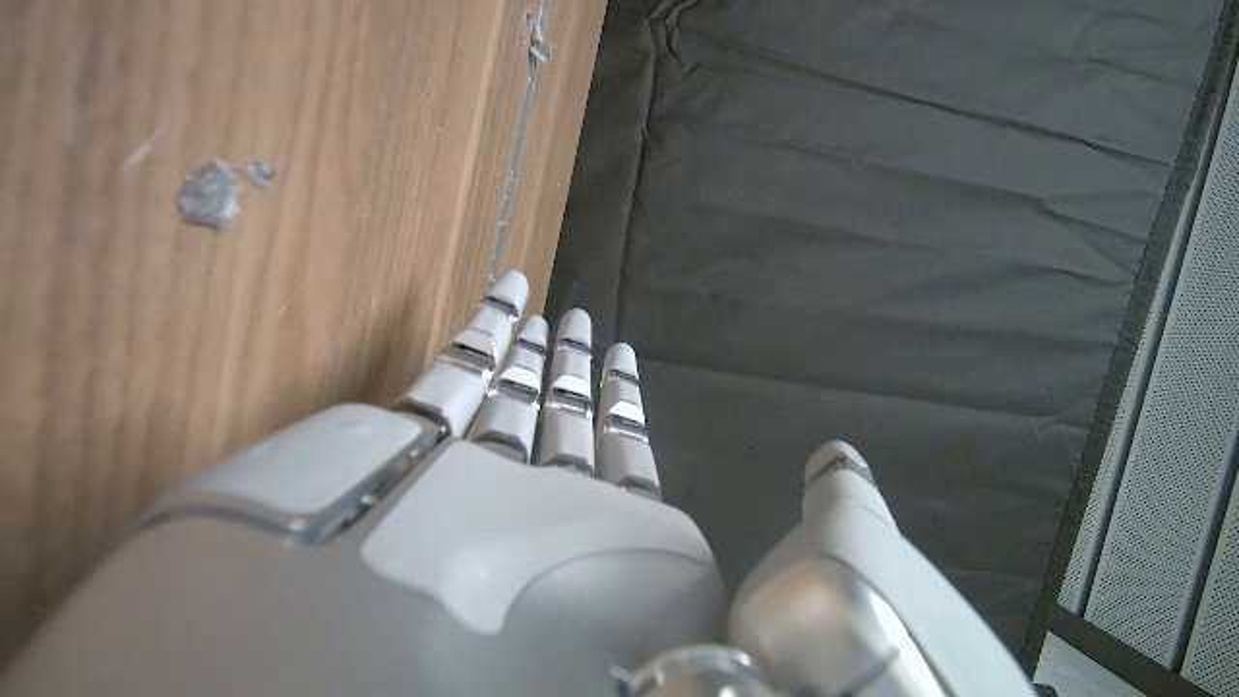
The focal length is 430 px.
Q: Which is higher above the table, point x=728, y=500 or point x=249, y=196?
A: It's point x=728, y=500.
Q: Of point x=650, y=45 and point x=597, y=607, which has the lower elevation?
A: It's point x=650, y=45.
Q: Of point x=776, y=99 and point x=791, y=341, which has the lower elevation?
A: Point x=776, y=99 is lower.
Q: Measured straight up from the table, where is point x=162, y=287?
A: It's 0.0 centimeters up.
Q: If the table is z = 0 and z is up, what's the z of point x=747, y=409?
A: Its height is 29.7 centimeters.
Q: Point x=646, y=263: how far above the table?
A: It's 11.6 centimeters up.
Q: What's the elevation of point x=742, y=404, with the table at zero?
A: Its height is 28.9 centimeters.
